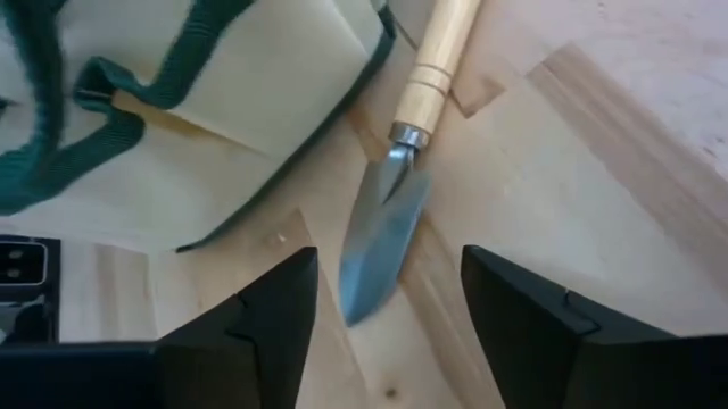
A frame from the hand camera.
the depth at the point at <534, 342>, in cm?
~7.3 cm
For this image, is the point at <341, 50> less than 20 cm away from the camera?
Yes
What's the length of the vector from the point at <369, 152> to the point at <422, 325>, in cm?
~7.7 cm
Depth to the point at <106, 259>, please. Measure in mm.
~291 mm
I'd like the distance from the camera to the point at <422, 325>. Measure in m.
~0.135 m
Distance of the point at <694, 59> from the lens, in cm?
~10.7 cm
